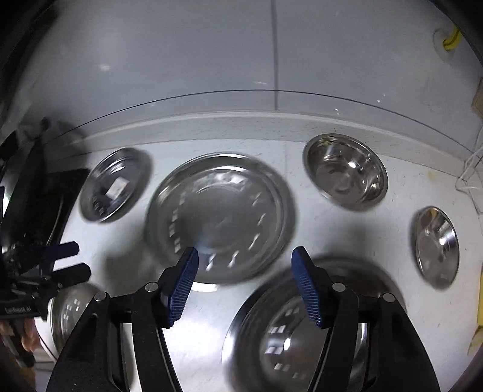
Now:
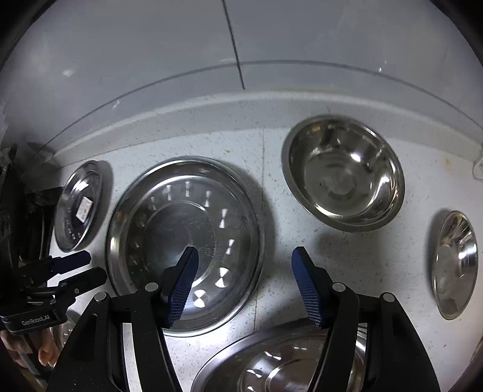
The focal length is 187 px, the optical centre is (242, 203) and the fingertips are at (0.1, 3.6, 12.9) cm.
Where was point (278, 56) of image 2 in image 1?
[305, 88]
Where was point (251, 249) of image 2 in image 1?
[278, 221]
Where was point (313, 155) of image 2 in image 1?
[323, 161]
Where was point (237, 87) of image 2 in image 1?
[271, 107]
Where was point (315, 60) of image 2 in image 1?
[330, 93]
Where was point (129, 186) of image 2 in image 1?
[173, 170]
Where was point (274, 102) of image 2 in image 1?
[297, 121]
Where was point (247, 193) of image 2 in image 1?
[275, 183]
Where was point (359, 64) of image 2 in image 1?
[361, 98]
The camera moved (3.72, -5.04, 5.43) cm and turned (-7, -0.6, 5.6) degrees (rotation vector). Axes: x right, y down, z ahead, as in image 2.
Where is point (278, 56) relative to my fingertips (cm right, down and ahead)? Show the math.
In image 1: (305, 88)
Lens distortion: too large to triangulate
Depth ≈ 15.1 cm
Right of the camera ≈ 3.9 cm
Down from the camera ≈ -15.8 cm
Offset = (right, down, depth) - fingertips = (3.9, -15.8, 15.1) - (0.1, 3.6, 12.9) = (3.8, -19.4, 2.2) cm
Between the fingers? no
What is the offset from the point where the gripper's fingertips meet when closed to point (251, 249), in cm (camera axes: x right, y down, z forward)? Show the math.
In image 1: (278, 221)
Lens distortion: small
Without the rotation = (278, 221) rotated by (7, 0.6, -5.6) degrees = (280, 194)
Disparity in y = 194 - 249 = -55 px
Pixels from centre = 194 - 203 = -9 px
Depth = (focal length × move down - pixels from centre × move ahead) / disparity = (187 × (-5.04) - (-9) × 5.43) / (-55) = (-942.48 - (-48.87)) / (-55) = -893.61 / (-55) = 16.2 cm
Right of the camera = (x - centre x) × depth / focal length = (251 - 242) × 16.2 / 187 = 0.8 cm
Down from the camera = (y - centre y) × depth / focal length = (249 - 203) × 16.2 / 187 = 4.0 cm
Offset = (right, down, depth) - fingertips = (0.8, 4.0, 16.2) - (0.1, 3.6, 12.9) = (0.7, 0.4, 3.3) cm
Between the fingers? no
